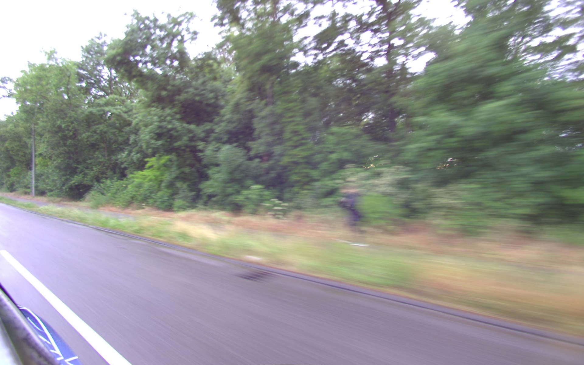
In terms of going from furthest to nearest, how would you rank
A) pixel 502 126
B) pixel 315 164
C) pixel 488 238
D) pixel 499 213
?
pixel 315 164 → pixel 502 126 → pixel 499 213 → pixel 488 238

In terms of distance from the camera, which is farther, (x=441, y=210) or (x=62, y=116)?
(x=62, y=116)

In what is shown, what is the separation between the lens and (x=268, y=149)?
16955 millimetres

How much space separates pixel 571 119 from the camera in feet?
27.9

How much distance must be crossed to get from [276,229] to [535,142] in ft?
29.0

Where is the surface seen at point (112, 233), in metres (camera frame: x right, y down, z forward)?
(-6.20, 1.80, 10.76)

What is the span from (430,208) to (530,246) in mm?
4480

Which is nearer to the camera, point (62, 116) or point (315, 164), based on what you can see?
point (315, 164)

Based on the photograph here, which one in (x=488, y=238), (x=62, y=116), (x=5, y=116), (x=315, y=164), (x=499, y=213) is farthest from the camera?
(x=5, y=116)

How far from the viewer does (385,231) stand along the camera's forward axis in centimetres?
999

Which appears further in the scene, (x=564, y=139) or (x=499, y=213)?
(x=564, y=139)

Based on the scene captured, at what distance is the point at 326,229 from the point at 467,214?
4336 mm

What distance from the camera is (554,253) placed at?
22.5 ft

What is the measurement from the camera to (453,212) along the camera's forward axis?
841cm

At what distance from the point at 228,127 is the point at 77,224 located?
11076mm

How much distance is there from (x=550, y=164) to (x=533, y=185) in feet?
3.07

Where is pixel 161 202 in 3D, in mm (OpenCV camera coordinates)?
(-8422, 1383, 20198)

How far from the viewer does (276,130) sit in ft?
57.5

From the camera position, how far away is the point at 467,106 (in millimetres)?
10476

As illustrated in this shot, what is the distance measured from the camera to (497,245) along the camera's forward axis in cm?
759

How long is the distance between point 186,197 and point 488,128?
17.3 meters

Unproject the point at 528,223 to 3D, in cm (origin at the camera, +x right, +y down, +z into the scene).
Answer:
(657, 112, 828)

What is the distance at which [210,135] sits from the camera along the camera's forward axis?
75.7 feet
